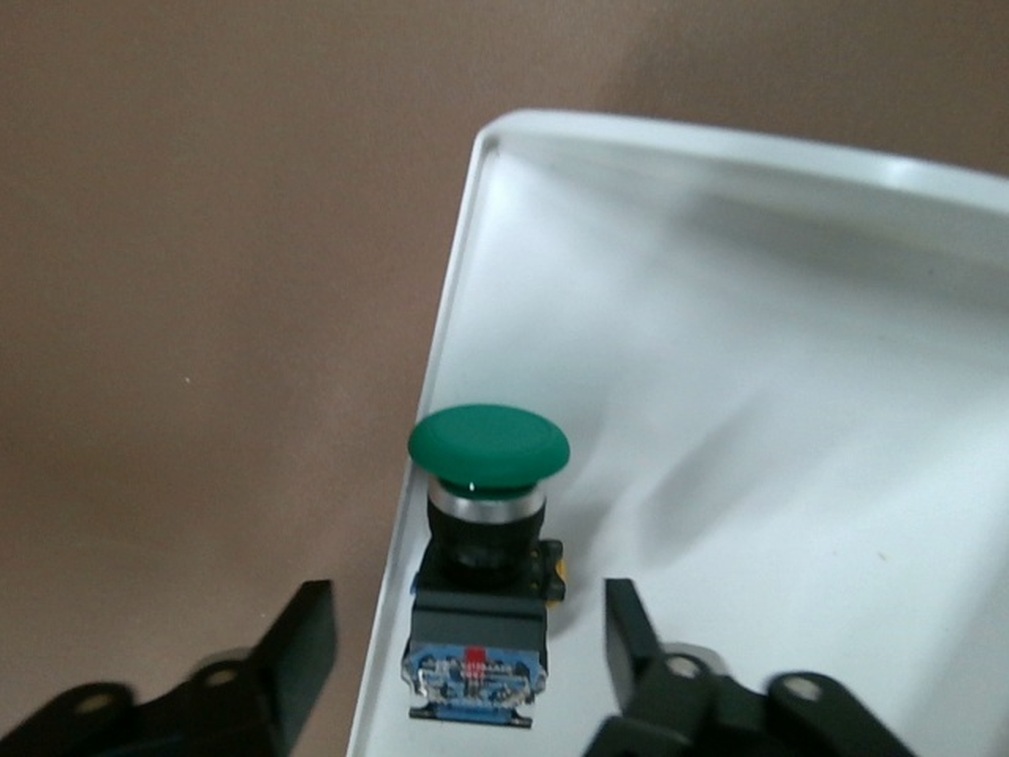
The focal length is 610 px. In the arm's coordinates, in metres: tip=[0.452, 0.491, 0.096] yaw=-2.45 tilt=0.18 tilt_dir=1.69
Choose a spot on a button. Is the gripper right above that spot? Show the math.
Button: at (486, 552)
Where the gripper would land: (468, 603)
Gap right in the picture ≈ 0.008 m
Gap up in the picture ≈ 0.025 m
Picture right, in the arm's axes = (cos(yaw), sin(yaw)) = (cos(-2.45), sin(-2.45)) = (-0.770, -0.638)
Picture up, in the arm's axes = (-sin(yaw), cos(yaw)) = (0.638, -0.770)
Move = gap right · picture right + gap up · picture up = 0.008 · (-0.770, -0.638) + 0.025 · (0.638, -0.770) = (0.010, -0.024) m
New position = tip + move = (0.452, 0.491) + (0.010, -0.024) = (0.462, 0.467) m
Length of the move = √(0.010² + (-0.024)²) = 0.026 m
Lined up (within 0.02 m)? 0.026 ≥ 0.02, so no
